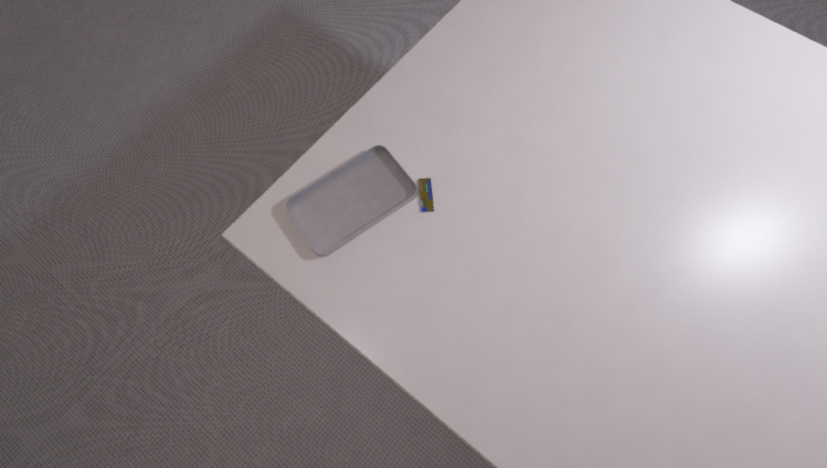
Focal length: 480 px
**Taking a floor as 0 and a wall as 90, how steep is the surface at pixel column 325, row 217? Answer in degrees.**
0

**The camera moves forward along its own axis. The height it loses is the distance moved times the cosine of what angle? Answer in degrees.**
22

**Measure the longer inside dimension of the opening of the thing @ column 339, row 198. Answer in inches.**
9

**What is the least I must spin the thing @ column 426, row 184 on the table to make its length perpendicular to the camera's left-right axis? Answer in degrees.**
3

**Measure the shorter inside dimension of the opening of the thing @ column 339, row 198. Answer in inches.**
5

